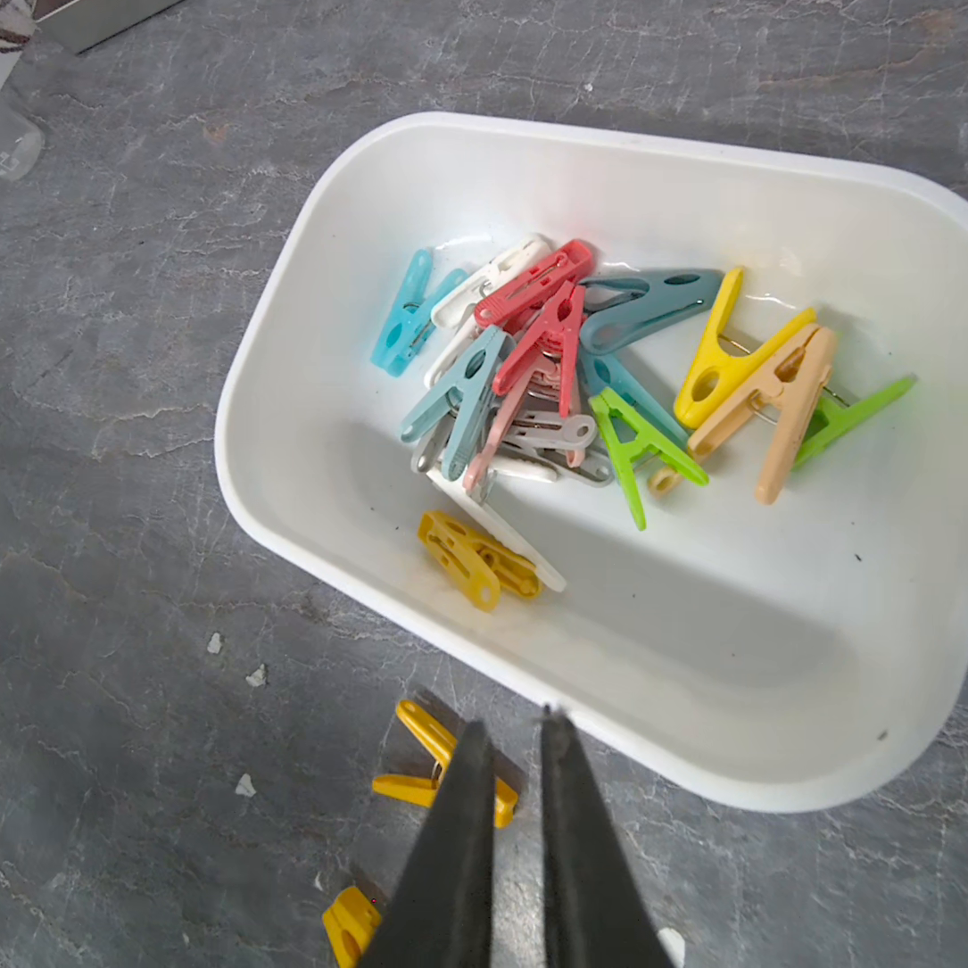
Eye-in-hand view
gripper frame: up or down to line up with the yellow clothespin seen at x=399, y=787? down
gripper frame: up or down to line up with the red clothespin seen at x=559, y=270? up
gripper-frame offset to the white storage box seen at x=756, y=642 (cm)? right: 8.4cm, down: 6.8cm, forward: 8.9cm
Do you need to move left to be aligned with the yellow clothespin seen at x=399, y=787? yep
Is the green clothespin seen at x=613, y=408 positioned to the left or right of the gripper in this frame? right
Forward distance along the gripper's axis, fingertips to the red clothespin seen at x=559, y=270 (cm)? about 18.8cm
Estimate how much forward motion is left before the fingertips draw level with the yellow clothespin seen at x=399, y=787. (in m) about 0.082m
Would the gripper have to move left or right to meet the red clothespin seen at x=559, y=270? right
